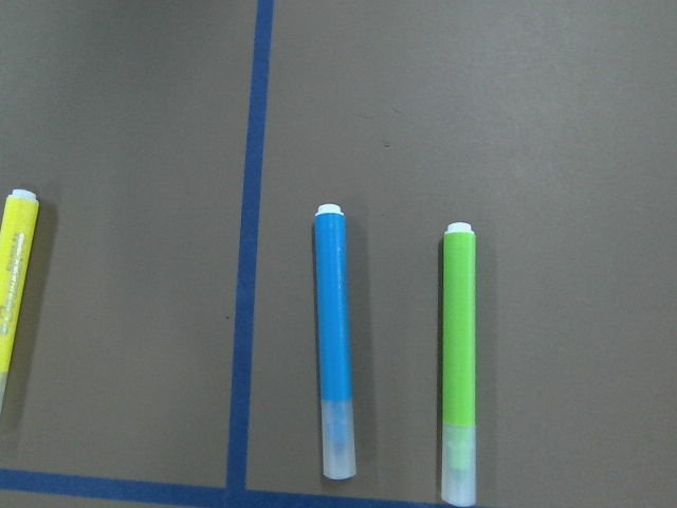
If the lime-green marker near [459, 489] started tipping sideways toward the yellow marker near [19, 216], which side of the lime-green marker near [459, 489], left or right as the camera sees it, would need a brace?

left

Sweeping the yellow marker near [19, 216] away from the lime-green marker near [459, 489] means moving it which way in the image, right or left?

left

